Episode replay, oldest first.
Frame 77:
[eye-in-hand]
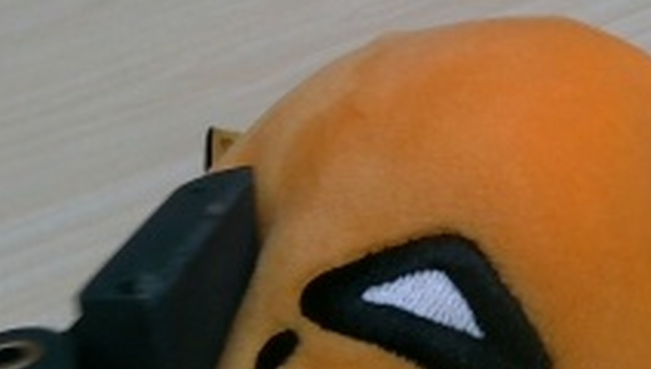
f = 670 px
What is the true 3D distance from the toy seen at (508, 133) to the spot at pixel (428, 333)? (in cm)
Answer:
2.7 cm.
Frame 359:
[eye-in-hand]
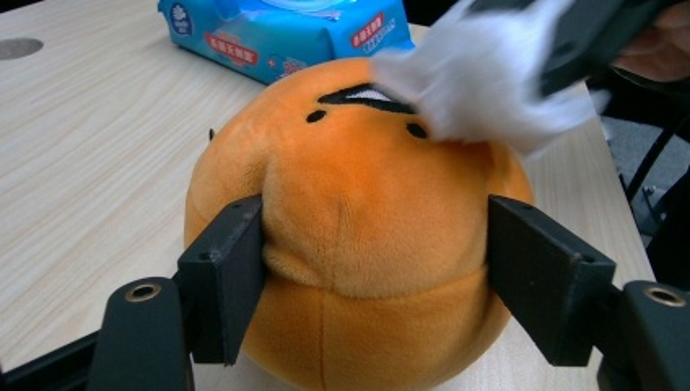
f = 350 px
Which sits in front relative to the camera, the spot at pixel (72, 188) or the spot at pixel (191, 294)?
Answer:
The spot at pixel (191, 294).
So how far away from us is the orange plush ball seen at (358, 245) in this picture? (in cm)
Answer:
7.6 cm.
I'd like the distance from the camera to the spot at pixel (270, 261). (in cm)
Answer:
8.3 cm.
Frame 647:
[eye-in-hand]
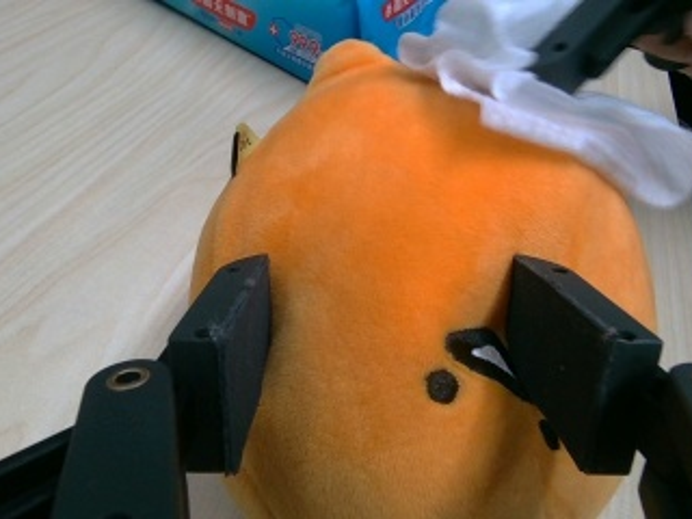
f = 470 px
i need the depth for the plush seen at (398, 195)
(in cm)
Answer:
9.6 cm.
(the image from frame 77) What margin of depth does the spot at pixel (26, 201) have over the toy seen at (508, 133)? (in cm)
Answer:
14.2 cm.
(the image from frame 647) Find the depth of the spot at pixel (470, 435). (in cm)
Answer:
8.6 cm.
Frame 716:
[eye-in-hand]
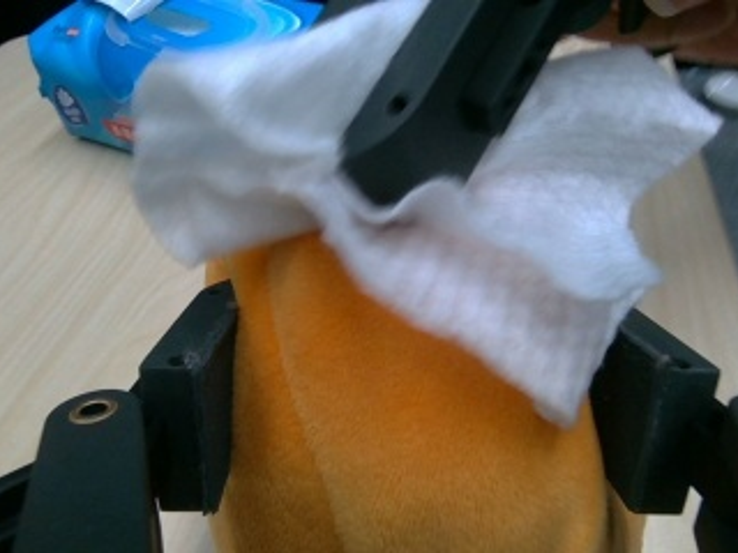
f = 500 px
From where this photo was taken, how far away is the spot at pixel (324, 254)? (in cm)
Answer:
9.6 cm.
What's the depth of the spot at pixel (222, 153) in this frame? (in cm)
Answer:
6.4 cm.
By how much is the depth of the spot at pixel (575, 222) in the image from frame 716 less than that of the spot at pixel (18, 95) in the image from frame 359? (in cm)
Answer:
18.4 cm.
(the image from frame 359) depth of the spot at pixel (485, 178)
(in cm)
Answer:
9.2 cm.
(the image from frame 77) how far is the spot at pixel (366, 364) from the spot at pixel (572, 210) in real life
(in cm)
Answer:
3.1 cm.
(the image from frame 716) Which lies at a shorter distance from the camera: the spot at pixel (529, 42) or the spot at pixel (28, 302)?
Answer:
The spot at pixel (529, 42).
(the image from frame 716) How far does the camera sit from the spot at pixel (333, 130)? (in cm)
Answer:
6.7 cm.
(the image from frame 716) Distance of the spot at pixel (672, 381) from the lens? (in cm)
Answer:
6.9 cm.
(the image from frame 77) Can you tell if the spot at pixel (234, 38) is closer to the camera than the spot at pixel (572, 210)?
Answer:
No.
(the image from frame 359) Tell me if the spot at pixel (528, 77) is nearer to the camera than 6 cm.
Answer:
No.
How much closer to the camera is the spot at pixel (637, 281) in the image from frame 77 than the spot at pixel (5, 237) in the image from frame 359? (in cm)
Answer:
10.1 cm.
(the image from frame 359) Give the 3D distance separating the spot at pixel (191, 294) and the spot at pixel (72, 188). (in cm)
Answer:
19.2 cm.
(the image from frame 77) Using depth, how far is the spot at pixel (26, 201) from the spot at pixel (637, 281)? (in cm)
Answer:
19.8 cm.
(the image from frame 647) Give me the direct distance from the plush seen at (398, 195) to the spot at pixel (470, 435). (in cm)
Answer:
4.8 cm.
